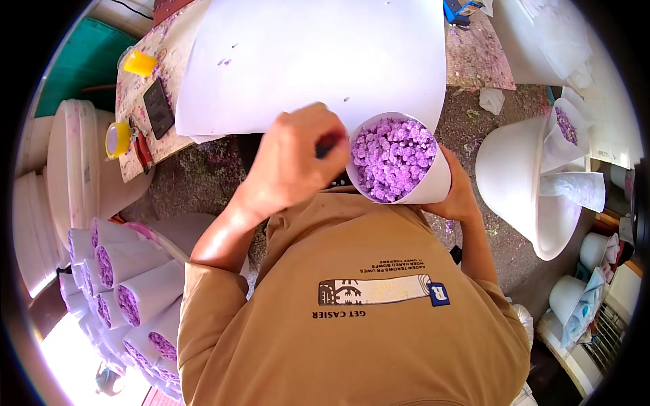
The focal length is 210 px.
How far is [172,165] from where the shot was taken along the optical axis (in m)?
0.998

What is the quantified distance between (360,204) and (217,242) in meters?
0.208

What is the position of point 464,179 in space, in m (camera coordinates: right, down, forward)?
(0.224, -0.054, 0.300)

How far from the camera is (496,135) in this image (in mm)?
828

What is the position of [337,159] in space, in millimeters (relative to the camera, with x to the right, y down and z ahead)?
(5, -52, 206)

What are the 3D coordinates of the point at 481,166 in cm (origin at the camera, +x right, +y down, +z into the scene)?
(84.6, -25.4, 94.2)

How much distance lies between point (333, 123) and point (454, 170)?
0.220 m

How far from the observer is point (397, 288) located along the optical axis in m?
0.197

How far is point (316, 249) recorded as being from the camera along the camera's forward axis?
0.789 ft

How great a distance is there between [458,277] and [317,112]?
251 millimetres

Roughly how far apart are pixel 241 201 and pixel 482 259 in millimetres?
419

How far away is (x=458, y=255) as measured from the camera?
388 millimetres

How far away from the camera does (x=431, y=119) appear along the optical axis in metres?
0.392

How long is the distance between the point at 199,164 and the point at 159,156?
2.003ft

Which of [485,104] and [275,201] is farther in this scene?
[485,104]

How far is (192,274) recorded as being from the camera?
0.245 m

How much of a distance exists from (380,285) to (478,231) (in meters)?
0.253

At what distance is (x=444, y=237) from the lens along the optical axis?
116.4 centimetres

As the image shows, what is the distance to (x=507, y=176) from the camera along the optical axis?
765 millimetres
